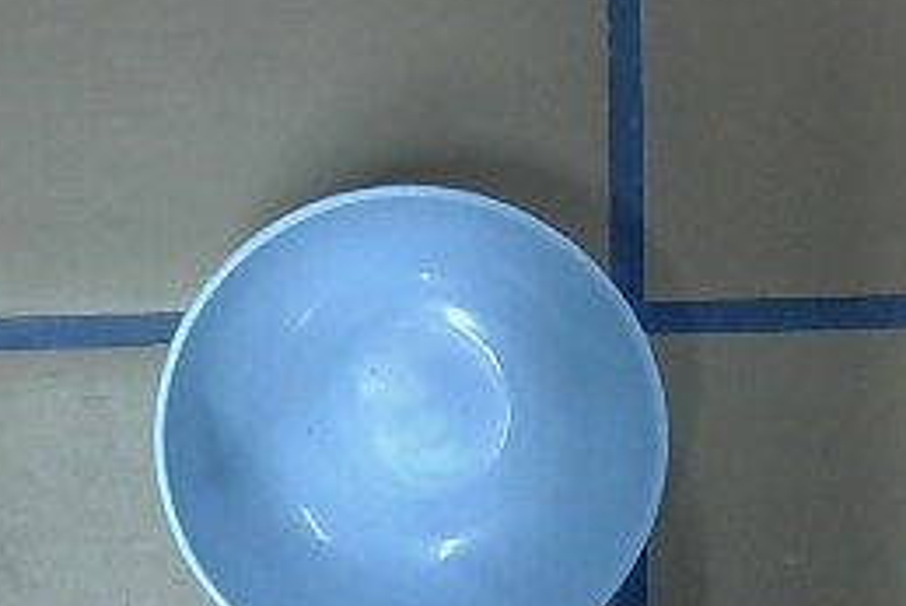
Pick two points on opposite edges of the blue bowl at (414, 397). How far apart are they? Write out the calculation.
Physical size ≈ 13.6 cm
Edges: (155, 437), (666, 437)
Size in the image = 666 - 155 = 511 px
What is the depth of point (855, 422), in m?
0.48
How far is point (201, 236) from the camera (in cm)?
47.9
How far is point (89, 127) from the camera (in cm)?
47.5
